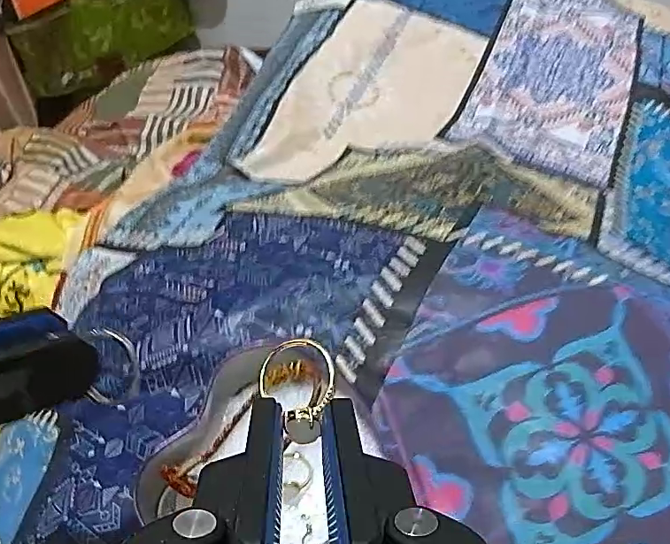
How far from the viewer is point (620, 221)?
0.352m

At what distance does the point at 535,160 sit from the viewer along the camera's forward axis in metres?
0.459

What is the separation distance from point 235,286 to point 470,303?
121 millimetres

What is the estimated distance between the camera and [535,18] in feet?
1.894

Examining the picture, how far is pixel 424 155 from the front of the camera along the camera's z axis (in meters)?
0.459

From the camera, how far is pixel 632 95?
488 mm

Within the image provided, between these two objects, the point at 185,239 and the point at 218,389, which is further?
the point at 185,239

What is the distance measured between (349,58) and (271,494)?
21.63 inches

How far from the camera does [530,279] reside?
0.259 meters

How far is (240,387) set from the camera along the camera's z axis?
232 millimetres

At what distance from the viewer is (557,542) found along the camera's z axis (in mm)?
181

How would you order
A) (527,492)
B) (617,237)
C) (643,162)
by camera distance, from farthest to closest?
(643,162) > (617,237) > (527,492)

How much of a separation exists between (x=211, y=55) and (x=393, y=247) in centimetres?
87.2

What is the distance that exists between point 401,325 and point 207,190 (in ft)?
0.789

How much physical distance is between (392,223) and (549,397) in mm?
136

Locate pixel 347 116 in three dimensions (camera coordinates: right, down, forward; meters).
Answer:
(0.014, -0.155, 0.531)

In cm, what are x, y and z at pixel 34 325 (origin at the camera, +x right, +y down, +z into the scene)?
(-8.4, 1.5, 13.7)

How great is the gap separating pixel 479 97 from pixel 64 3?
1.285 meters

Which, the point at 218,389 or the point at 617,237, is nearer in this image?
the point at 218,389

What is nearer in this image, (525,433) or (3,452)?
(525,433)

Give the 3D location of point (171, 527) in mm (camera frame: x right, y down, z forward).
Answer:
(-24, 39, 74)

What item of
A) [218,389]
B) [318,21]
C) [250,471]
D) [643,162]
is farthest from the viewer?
[318,21]

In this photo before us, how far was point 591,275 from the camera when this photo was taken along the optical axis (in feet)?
0.867
